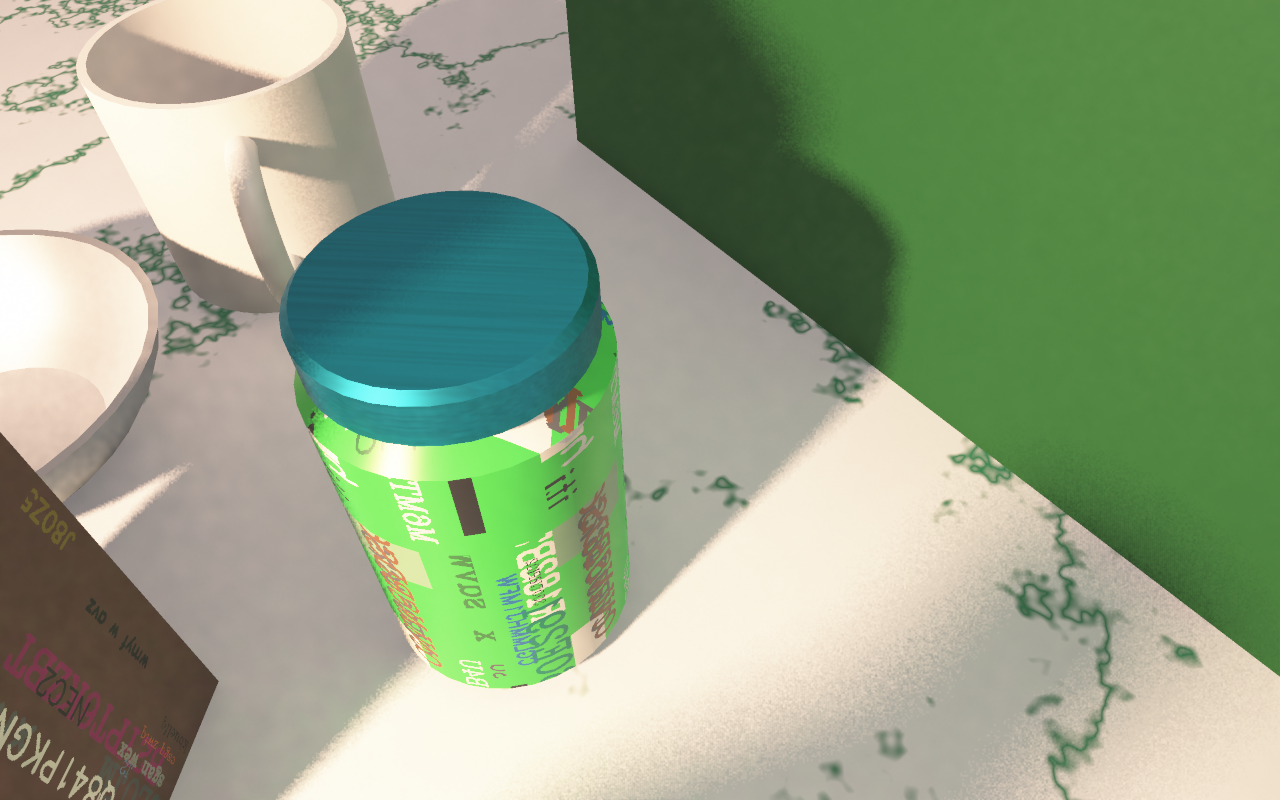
Q1. What is the distance between the camera and the spot at pixel (981,390)?
1) 27.9 cm
2) 6.6 cm
3) 13.6 cm
A1. 1) 27.9 cm

Q2. Next, the distance between the jar at (470,426) and the spot at pixel (973,294).
1) 24.2 cm
2) 16.8 cm
A2. 2) 16.8 cm

Q3. camera to the spot at pixel (556,602) distance pls
1) 40.2 cm
2) 21.1 cm
3) 145.7 cm
4) 76.5 cm
A3. 2) 21.1 cm

Q4. Guess how far the jar at (470,426) is from the lens.
1) 16.0 cm
2) 7.4 cm
A4. 1) 16.0 cm

Q5. How much distance separates the camera from the spot at pixel (336,609)?
1) 15.3 cm
2) 25.8 cm
A5. 2) 25.8 cm

Q6. Less than 22 cm between the lens and the mug at (268,126)?
1) Yes
2) No
A6. 2) No

Q7. Is the spot at pixel (998,345) further away from the camera than the spot at pixel (332,222)?
1) No
2) Yes
A7. 1) No

Q8. Where along the depth axis is the spot at pixel (973,294), counting from the camera?
1) 26.3 cm
2) 54.1 cm
A8. 1) 26.3 cm

